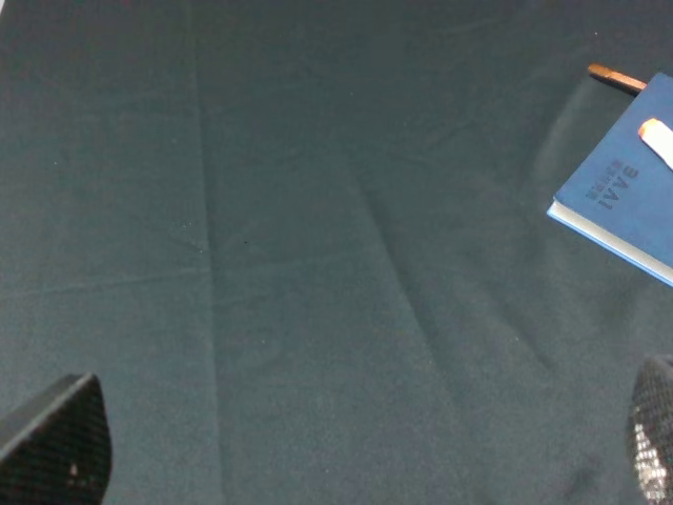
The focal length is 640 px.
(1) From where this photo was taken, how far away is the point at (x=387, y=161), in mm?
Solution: 474 mm.
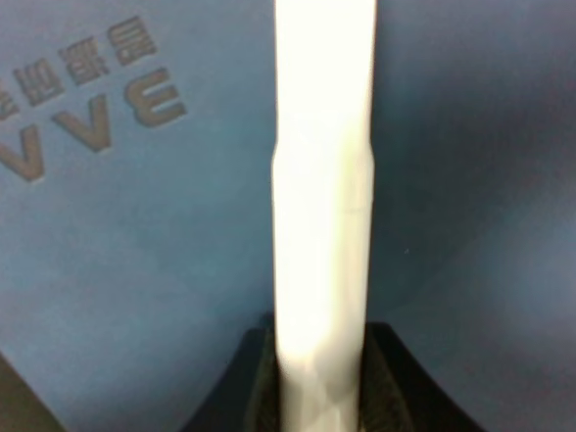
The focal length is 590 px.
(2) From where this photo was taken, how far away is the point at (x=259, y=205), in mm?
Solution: 109 mm.
